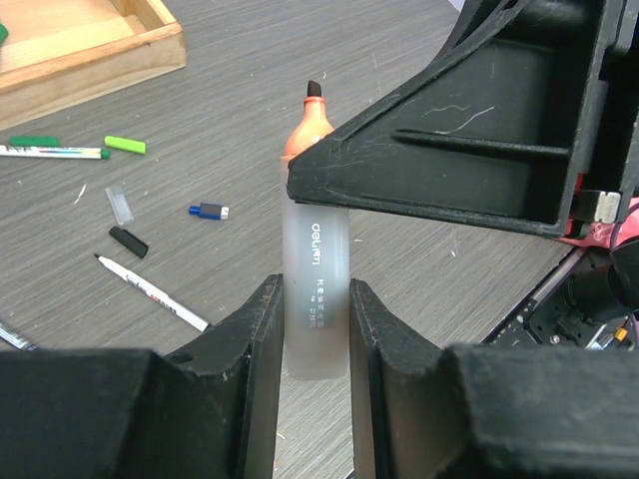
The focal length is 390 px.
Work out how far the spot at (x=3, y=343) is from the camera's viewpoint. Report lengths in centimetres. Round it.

It's 32 cm away.

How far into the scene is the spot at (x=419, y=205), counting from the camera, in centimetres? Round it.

About 12 cm.

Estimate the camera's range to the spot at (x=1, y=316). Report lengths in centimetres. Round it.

Somewhere near 33 cm.

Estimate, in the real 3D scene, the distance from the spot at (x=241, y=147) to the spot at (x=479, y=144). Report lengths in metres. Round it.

0.38 m or so.

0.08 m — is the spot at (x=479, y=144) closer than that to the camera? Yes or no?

No.

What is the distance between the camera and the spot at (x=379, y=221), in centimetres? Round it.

Roughly 47 cm from the viewpoint.

